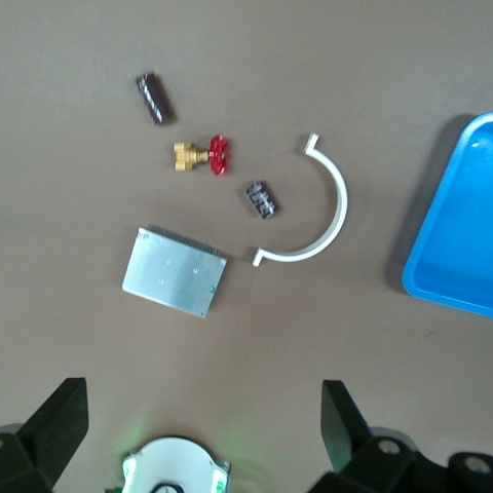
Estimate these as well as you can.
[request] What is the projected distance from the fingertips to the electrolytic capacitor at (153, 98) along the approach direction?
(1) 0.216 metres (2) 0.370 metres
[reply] (2) 0.370 metres
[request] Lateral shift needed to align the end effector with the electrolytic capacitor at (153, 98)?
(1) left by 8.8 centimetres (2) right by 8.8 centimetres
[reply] (1) left by 8.8 centimetres
